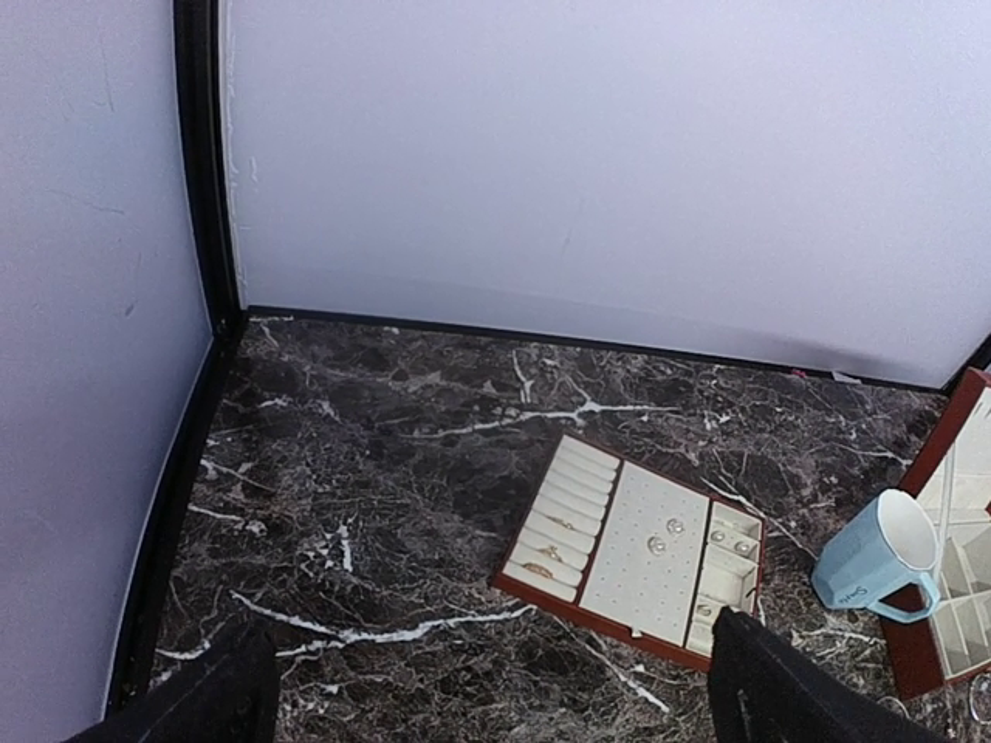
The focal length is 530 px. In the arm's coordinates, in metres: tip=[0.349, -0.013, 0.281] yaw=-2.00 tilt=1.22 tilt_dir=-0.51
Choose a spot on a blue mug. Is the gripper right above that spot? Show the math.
Blue mug: pixel (883, 553)
Going straight down, the gripper lands: below the picture
Offset right in the picture ≈ 0.356 m
Offset up in the picture ≈ 0.102 m
Picture right, in the arm's axes = (cos(yaw), sin(yaw)) = (cos(-2.00), sin(-2.00)) = (-0.416, -0.909)
Picture up, in the arm's axes = (-sin(yaw), cos(yaw)) = (0.909, -0.416)
Move = offset right × picture right + offset up × picture up = 0.356 × (-0.416, -0.909) + 0.102 × (0.909, -0.416) = (-0.055, -0.366) m
Goal = tip + move = (0.349, -0.013) + (-0.055, -0.366) = (0.294, -0.379) m
Length of the move = √((-0.055)² + (-0.366)²) = 0.370 m
Lined up (within 0.02 m)? 0.370 ≥ 0.02, so no
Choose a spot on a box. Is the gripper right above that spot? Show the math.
Box: pixel (621, 550)
Going straight down, the gripper lands: below the picture
Offset right in the picture ≈ 0.155 m
Offset up in the picture ≈ 0.154 m
Picture right, in the arm's axes = (cos(yaw), sin(yaw)) = (cos(-2.00), sin(-2.00)) = (-0.416, -0.909)
Picture up, in the arm's axes = (-sin(yaw), cos(yaw)) = (0.909, -0.416)
Move = offset right × picture right + offset up × picture up = 0.155 × (-0.416, -0.909) + 0.154 × (0.909, -0.416) = (0.076, -0.205) m
Goal = tip + move = (0.349, -0.013) + (0.076, -0.205) = (0.425, -0.218) m
Length of the move = √(0.076² + (-0.205)²) = 0.219 m
Lined up (within 0.02 m)? 0.219 ≥ 0.02, so no
